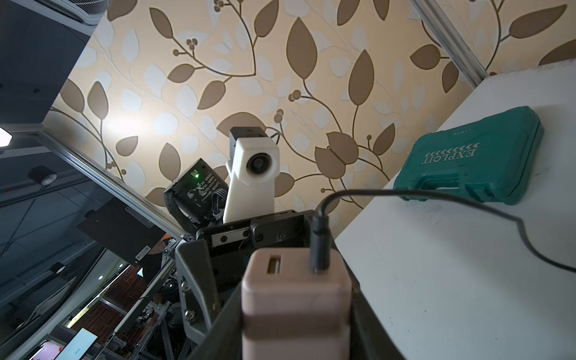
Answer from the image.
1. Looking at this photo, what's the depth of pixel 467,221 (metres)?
0.388
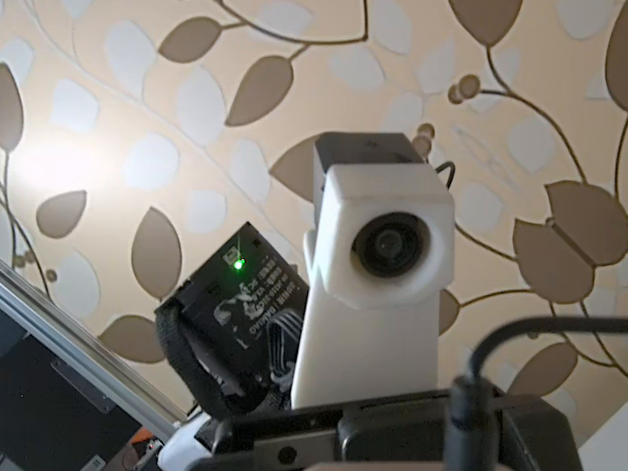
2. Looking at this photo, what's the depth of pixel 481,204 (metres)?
0.657
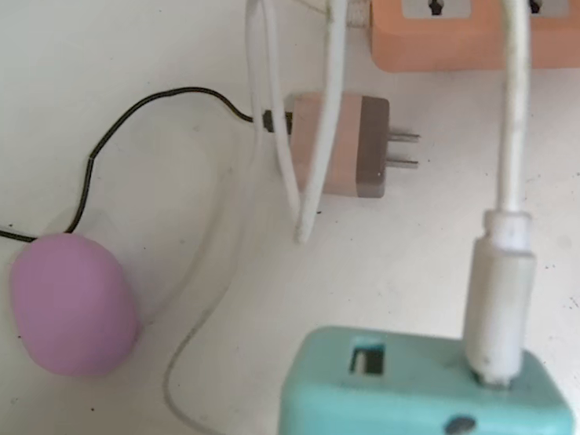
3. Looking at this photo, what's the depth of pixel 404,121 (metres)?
0.268
